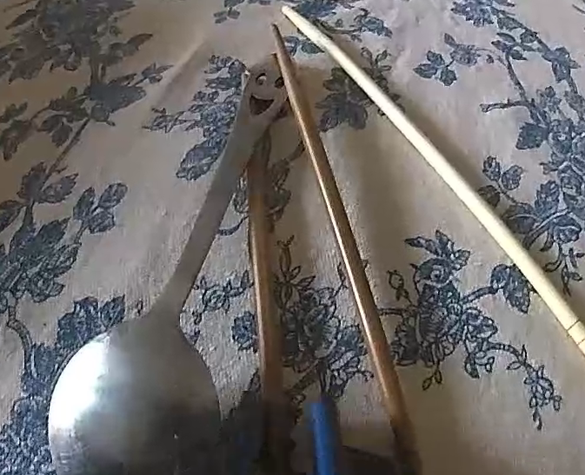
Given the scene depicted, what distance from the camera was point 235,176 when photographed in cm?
16.6

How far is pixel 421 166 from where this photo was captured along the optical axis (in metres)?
0.171

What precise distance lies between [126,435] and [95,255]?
0.058 metres

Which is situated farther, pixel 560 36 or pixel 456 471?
pixel 560 36

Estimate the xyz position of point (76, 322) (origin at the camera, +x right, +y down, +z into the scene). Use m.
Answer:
(-0.060, 0.023, 0.138)

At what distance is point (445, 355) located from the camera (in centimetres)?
13.6

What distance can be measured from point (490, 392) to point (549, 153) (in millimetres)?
95

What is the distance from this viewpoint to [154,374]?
0.118 m

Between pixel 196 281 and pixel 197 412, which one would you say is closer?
pixel 197 412

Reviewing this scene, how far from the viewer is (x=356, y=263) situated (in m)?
0.149

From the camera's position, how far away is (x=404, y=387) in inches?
5.15

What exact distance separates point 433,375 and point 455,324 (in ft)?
0.055

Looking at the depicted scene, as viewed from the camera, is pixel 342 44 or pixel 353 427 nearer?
pixel 353 427

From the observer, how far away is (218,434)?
11.7 cm

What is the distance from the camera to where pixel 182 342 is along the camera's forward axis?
4.88 inches

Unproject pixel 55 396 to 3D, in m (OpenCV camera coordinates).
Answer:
(-0.057, 0.037, 0.116)

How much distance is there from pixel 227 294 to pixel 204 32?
4.70 inches

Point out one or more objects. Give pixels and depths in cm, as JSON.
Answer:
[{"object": "brown chopstick", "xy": [264, 286], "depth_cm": 14.4}, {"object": "metal spoon", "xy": [136, 432], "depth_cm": 11.3}, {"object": "pale chopstick", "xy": [469, 201], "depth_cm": 16.0}]
